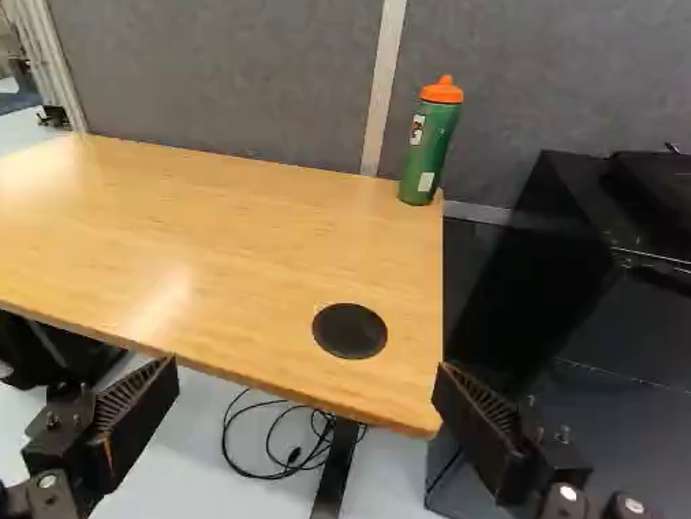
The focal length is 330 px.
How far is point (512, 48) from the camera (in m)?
0.587
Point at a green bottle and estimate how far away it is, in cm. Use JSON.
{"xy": [429, 148], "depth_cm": 59.3}
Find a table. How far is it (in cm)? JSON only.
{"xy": [224, 273], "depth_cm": 49.5}
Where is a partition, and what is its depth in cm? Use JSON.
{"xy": [213, 55], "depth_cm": 73.3}
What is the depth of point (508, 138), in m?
0.676
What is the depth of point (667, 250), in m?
0.371
